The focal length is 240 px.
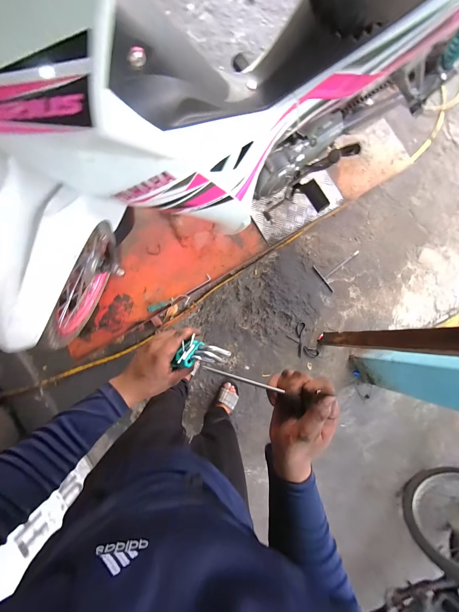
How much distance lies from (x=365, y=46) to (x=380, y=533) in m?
1.969

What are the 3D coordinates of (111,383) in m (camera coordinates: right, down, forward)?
(-0.179, 0.118, 0.360)

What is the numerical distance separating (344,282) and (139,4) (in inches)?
82.66

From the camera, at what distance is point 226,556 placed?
0.220 metres

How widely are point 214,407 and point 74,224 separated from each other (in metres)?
1.140

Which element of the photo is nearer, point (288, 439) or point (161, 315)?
point (288, 439)

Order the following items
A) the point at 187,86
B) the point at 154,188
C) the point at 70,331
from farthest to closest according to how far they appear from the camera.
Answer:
the point at 70,331
the point at 187,86
the point at 154,188

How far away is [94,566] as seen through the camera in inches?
7.14

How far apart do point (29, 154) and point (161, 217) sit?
663 millimetres

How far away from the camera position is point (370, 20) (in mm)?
430

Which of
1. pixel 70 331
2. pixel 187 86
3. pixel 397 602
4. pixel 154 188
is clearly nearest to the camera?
pixel 154 188

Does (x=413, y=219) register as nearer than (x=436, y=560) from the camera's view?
No

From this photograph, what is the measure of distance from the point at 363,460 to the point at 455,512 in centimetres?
38.8

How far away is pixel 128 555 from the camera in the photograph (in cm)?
19.3

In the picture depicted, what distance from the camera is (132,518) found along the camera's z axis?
0.842 ft

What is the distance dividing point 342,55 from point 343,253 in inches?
43.72

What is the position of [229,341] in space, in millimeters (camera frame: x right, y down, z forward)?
(3, 201, 1348)

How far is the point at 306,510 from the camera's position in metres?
0.301

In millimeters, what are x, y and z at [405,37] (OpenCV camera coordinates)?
(338, -517, 454)

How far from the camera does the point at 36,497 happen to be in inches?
11.72

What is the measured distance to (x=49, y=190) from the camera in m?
0.348

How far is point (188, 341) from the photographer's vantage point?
37.5 centimetres

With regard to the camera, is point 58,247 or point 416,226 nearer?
point 58,247
